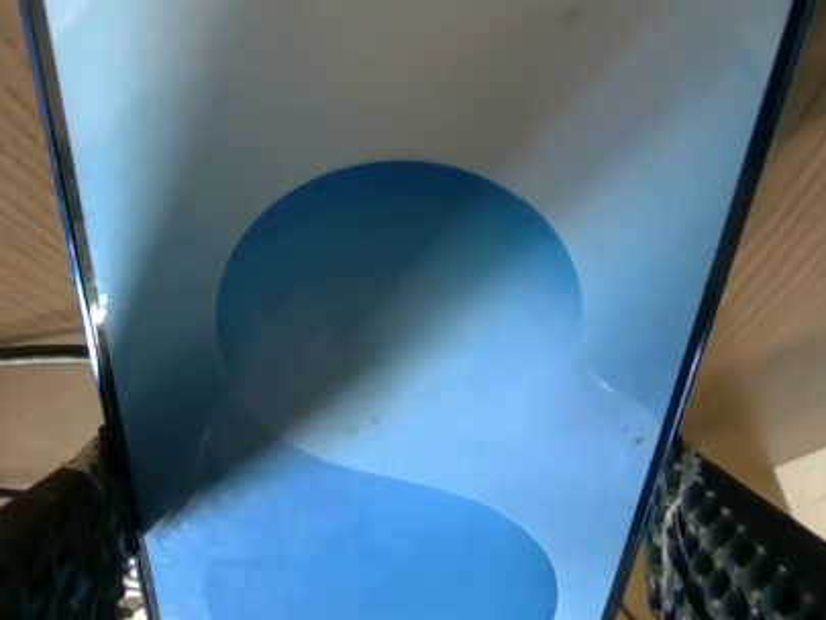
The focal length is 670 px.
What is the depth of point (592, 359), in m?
0.081
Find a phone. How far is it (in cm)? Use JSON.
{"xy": [413, 96], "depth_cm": 6.7}
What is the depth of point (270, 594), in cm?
9.9
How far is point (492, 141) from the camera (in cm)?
6.9
